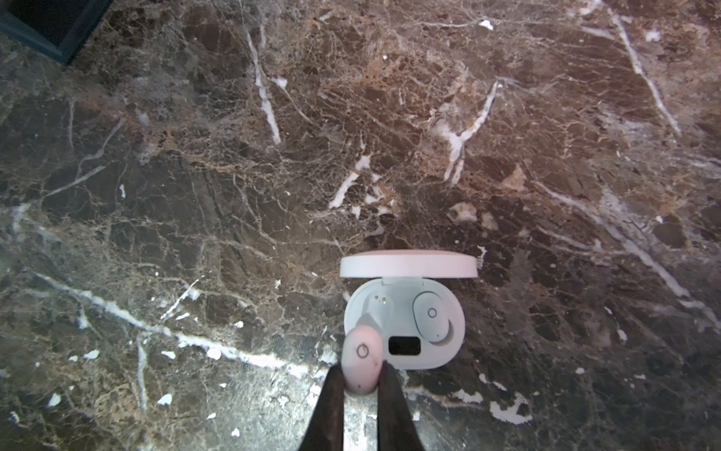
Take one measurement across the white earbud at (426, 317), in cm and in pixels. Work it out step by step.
Physical span ≈ 1.5 cm
Edge pixels: (416, 321), (446, 312)
Span in the image = √((446 − 416)² + (321 − 312)²) = 31 px
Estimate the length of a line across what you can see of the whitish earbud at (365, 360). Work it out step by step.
Physical span ≈ 1.4 cm
Edge pixels: (341, 360), (382, 360)
Span in the image = 382 − 341 = 41 px
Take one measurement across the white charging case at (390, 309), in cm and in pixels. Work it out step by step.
Physical span ≈ 5.8 cm
Edge pixels: (345, 309), (462, 309)
Span in the image = 462 − 345 = 117 px
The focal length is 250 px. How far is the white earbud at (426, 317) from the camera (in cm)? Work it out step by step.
Distance = focal length × physical span / span in the image = 250 × 1.5 / 31 = 12.1 cm
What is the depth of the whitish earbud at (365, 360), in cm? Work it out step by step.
Distance = focal length × physical span / span in the image = 250 × 1.4 / 41 = 8.5 cm
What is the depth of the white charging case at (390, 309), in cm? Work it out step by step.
Distance = focal length × physical span / span in the image = 250 × 5.8 / 117 = 12.4 cm
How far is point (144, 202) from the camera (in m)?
0.167
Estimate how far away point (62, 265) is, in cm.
16.4
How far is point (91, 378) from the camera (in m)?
0.151
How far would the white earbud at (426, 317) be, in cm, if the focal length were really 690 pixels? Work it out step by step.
Distance = focal length × physical span / span in the image = 690 × 1.5 / 31 = 33.4 cm
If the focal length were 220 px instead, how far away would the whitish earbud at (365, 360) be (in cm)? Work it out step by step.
Distance = focal length × physical span / span in the image = 220 × 1.4 / 41 = 7.5 cm
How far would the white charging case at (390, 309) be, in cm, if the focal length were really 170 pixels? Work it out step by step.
Distance = focal length × physical span / span in the image = 170 × 5.8 / 117 = 8.4 cm
